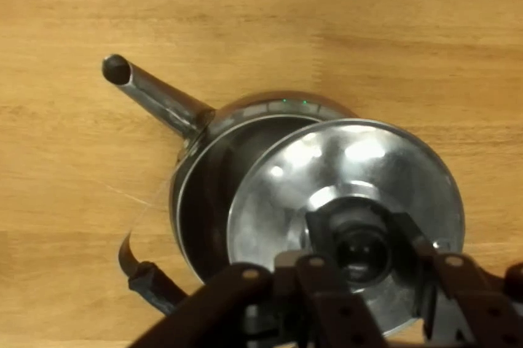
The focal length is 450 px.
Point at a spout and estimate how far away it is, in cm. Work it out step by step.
Location: (158, 96)
Opposite edges: (145, 109), (162, 80)
Size in the image = √((162 − 145)² + (109 − 80)²) = 34 px
Actual size ≈ 1.5 cm
Distance = focal length × actual size ÷ size in the image = 450 × 1.5 ÷ 34 = 19.9 cm
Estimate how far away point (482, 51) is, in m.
0.250
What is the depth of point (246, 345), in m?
0.117
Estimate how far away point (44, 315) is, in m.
0.290
